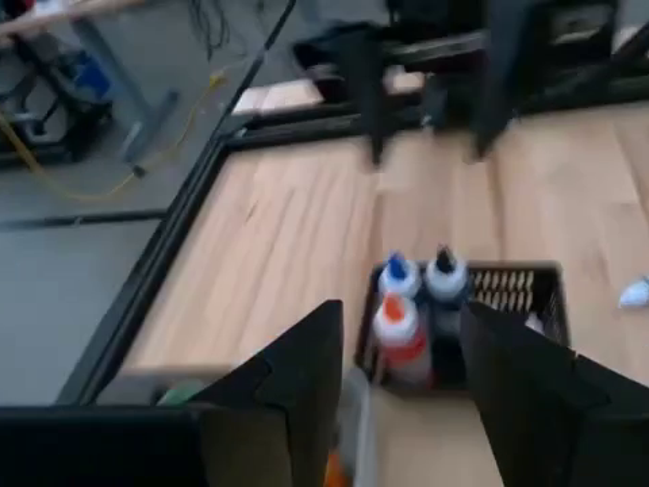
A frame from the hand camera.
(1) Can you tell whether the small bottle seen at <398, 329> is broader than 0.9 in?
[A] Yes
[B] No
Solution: [A]
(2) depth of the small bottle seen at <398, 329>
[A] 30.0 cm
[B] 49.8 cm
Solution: [A]
